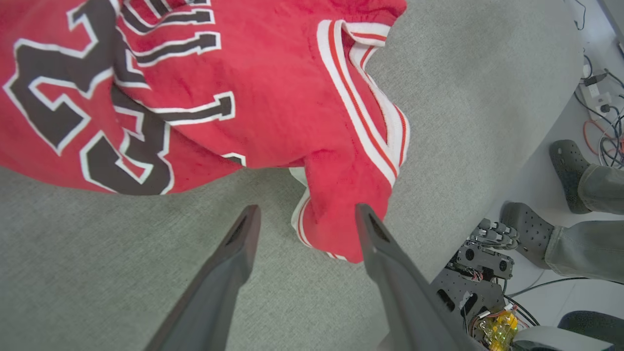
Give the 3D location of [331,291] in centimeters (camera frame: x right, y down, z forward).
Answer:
(1.6, 10.2, 19.5)

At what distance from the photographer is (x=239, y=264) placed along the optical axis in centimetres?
7.5

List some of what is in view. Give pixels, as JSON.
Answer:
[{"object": "garment", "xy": [234, 97]}]

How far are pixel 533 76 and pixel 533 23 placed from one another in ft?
0.254

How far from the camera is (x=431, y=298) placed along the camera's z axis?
0.201 ft

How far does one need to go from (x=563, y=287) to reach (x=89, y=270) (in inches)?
62.97

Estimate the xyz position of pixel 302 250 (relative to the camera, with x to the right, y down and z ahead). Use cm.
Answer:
(-0.6, 6.4, 18.6)

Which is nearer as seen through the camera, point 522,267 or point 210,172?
point 210,172

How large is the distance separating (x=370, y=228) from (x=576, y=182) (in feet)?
4.961

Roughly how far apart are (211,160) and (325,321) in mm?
158

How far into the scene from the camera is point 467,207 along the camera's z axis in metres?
0.262

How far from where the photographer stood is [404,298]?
0.063 metres

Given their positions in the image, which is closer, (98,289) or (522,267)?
(98,289)

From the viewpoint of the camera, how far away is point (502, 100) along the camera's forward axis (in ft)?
0.928

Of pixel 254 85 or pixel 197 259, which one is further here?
pixel 197 259

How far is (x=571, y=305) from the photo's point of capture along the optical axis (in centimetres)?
102.0

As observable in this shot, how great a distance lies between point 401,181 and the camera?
0.727 feet

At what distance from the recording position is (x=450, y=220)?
25.1cm
